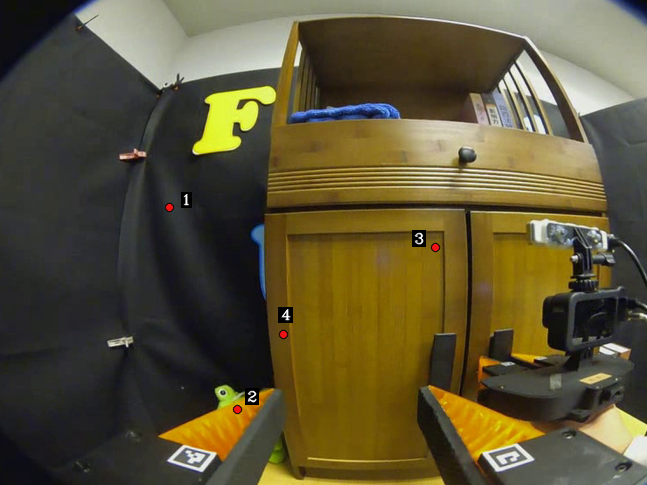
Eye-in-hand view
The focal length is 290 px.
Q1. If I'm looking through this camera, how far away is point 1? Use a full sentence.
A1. Along the camera's viewing axis, point 1 is 78.7 cm out.

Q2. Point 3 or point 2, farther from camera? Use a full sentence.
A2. Of point 3 and point 2, the more distant from the viewpoint is point 3.

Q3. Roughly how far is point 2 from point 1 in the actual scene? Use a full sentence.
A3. Going straight from point 2 to point 1 covers 84.0 cm.

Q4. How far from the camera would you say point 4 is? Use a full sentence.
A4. From the viewpoint of this photo, point 4 is 36.3 cm away.

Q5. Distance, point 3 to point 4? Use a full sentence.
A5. As the crow flies, point 3 to point 4 is 24.5 cm.

